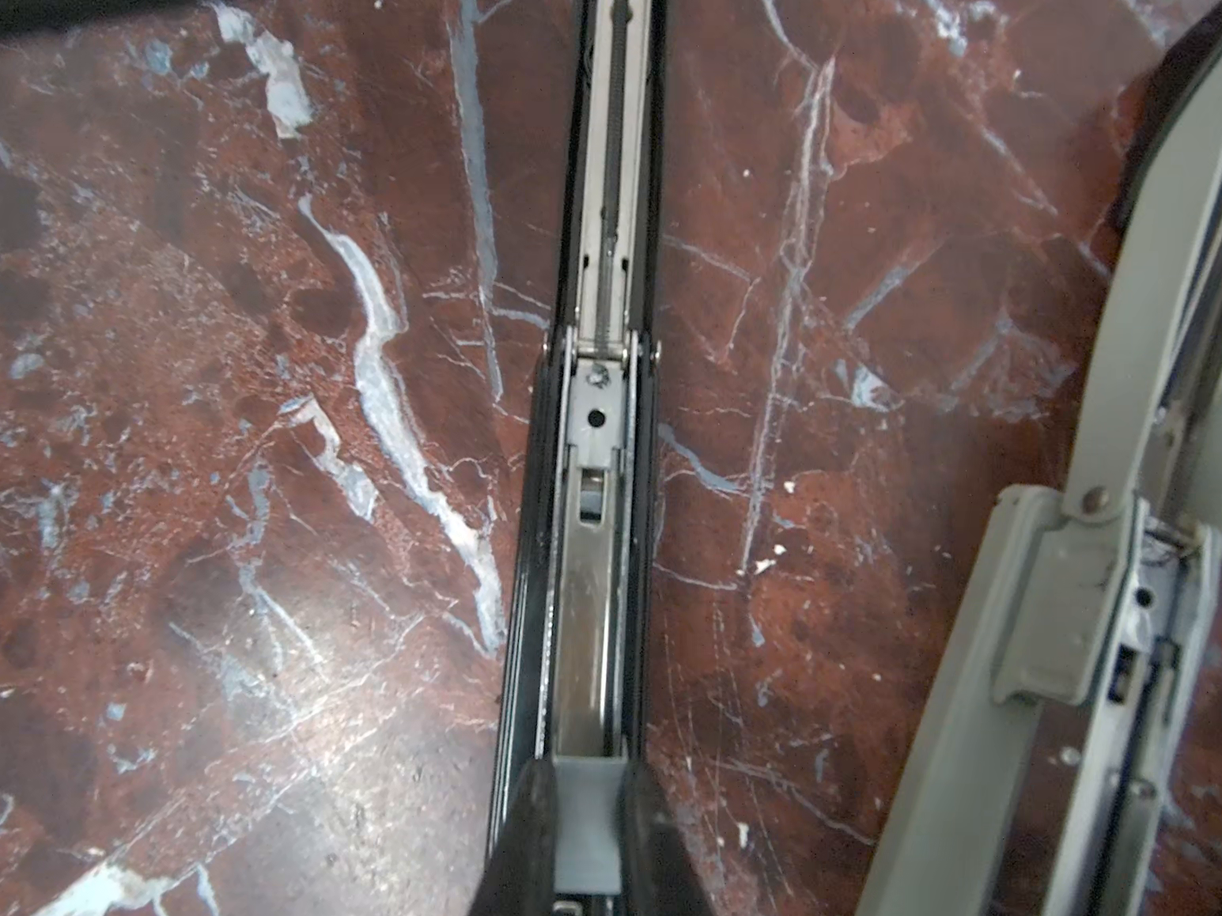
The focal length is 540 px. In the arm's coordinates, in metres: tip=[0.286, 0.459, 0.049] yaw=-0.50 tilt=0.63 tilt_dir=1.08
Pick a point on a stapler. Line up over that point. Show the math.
Stapler: at (591, 593)
Where the gripper would land: (575, 784)
Offset right in the image ~ 0.004 m
Offset up in the image ~ 0.031 m
Image right, in the arm's axes = (cos(yaw), sin(yaw)) = (cos(-0.50), sin(-0.50)) = (0.878, -0.479)
Image up, in the arm's axes = (-sin(yaw), cos(yaw)) = (0.479, 0.878)
Move = offset right * image right + offset up * image up = 0.004 * (0.878, -0.479) + 0.031 * (0.479, 0.878) = (0.018, 0.025) m
Goal = tip + move = (0.286, 0.459) + (0.018, 0.025) = (0.304, 0.484) m
Distance to move = sqrt(0.018**2 + 0.025**2) = 0.031 m
Lined up before the move (within 0.02 m)? 0.031 >= 0.02, so no
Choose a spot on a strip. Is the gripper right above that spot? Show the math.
Strip: at (585, 838)
Where the gripper would land: (575, 784)
Offset right in the image ~ 0.002 m
Offset up in the image ~ -0.007 m
Image right, in the arm's axes = (cos(yaw), sin(yaw)) = (cos(-0.50), sin(-0.50)) = (0.878, -0.479)
Image up, in the arm's axes = (-sin(yaw), cos(yaw)) = (0.479, 0.878)
Move = offset right * image right + offset up * image up = 0.002 * (0.878, -0.479) + (-0.007) * (0.479, 0.878) = (-0.002, -0.007) m
Goal = tip + move = (0.286, 0.459) + (-0.002, -0.007) = (0.284, 0.452) m
Distance to move = sqrt((-0.002)**2 + (-0.007)**2) = 0.007 m
Lined up (within 0.02 m)? 0.007 < 0.02, so yes
